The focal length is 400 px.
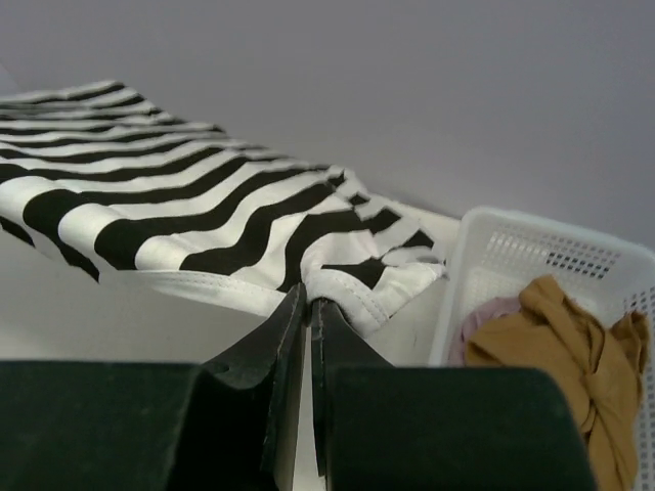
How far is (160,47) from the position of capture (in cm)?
60.9

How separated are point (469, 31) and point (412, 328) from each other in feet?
1.24

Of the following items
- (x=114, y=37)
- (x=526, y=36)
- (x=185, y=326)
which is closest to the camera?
(x=526, y=36)

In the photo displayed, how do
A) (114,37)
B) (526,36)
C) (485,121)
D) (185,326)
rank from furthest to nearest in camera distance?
1. (114,37)
2. (185,326)
3. (485,121)
4. (526,36)

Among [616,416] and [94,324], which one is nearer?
[616,416]

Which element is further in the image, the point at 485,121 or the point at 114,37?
the point at 114,37

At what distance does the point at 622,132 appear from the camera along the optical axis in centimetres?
46.6

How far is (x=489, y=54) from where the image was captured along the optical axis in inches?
17.58

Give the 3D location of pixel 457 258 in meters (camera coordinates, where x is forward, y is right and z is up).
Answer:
(0.518, 0.168, -0.009)

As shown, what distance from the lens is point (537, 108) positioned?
479mm

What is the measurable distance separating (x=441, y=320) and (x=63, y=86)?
0.81 meters

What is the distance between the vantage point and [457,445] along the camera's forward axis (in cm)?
2.9

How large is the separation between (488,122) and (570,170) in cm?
13.2

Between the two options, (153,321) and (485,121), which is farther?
(153,321)

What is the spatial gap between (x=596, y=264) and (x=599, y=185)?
0.359ft

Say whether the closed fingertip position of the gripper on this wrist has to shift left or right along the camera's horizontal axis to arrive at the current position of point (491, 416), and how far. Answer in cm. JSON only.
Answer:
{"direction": "right", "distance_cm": 1.9}

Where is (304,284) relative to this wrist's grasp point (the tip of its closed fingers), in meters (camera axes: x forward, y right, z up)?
(-0.003, -0.002, 0.004)

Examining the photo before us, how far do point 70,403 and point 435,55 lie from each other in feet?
1.72

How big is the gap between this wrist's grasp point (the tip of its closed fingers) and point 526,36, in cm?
42.2

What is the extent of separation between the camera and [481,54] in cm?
45.0

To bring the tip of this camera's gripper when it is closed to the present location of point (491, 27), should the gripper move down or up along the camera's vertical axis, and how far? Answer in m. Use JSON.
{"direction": "up", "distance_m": 0.256}

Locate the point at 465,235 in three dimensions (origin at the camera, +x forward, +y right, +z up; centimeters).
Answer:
(53.4, 18.3, 2.1)

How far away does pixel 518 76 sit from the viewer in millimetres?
456

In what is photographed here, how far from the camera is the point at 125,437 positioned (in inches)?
1.17

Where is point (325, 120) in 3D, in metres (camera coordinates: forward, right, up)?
(0.613, -0.003, 0.201)

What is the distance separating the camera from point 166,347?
22.12 inches

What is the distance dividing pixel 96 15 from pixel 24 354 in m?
0.51
